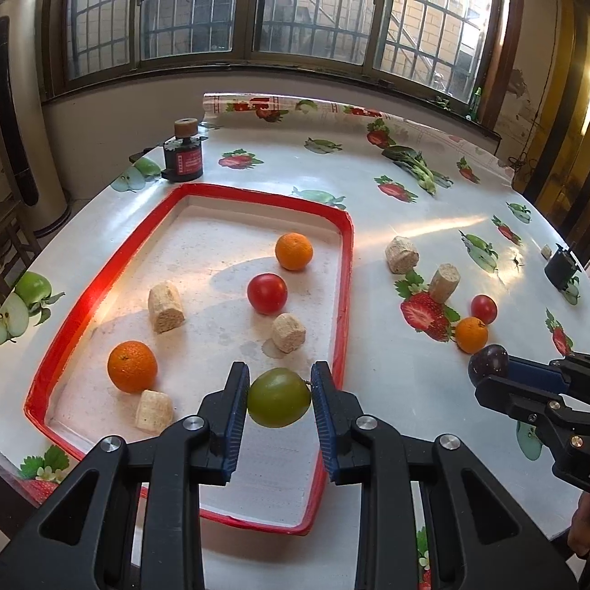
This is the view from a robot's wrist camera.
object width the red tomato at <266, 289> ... 3.1 centimetres.
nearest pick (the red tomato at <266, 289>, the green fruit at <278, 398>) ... The green fruit.
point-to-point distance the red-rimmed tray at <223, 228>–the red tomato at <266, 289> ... 12.1 centimetres.
